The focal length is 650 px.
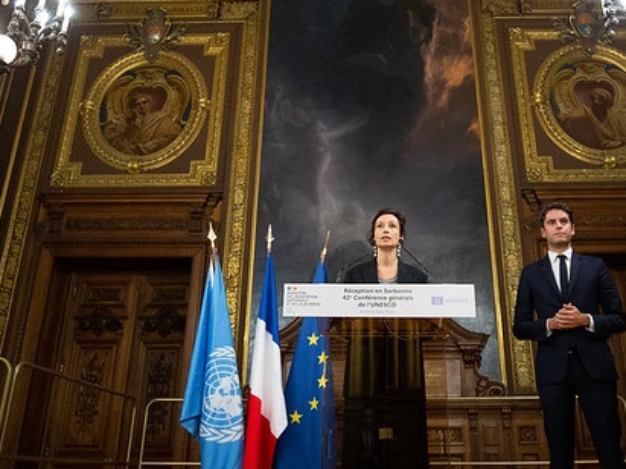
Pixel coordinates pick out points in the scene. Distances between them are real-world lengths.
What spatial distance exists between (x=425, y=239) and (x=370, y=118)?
1651 mm

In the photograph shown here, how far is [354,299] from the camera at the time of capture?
2550 mm

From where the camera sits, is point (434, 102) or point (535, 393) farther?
point (434, 102)

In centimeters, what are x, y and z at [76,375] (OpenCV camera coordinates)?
(-259, 154, 754)

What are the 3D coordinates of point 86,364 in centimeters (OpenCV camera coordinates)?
(-249, 142, 753)

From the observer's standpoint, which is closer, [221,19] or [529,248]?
[529,248]

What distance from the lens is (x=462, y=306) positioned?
2528 millimetres

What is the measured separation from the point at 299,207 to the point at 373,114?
58.3 inches

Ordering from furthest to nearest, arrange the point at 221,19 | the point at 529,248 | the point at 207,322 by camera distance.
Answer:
the point at 221,19, the point at 529,248, the point at 207,322

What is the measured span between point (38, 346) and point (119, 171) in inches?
82.8

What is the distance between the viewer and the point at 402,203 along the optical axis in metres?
7.24

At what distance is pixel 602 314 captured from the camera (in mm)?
3062

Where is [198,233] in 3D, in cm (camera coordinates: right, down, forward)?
(-125, -2, 735)

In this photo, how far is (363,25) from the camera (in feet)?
26.8

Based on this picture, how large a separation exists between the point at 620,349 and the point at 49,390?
20.4 ft

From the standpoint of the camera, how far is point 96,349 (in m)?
7.57

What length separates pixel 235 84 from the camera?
7973 millimetres

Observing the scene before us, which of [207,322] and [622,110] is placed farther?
[622,110]

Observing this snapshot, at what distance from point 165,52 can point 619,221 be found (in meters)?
5.87

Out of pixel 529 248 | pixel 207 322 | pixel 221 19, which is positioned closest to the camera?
pixel 207 322

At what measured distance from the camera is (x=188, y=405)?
17.9 feet

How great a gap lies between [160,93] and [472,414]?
523 cm

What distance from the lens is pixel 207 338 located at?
5691 millimetres
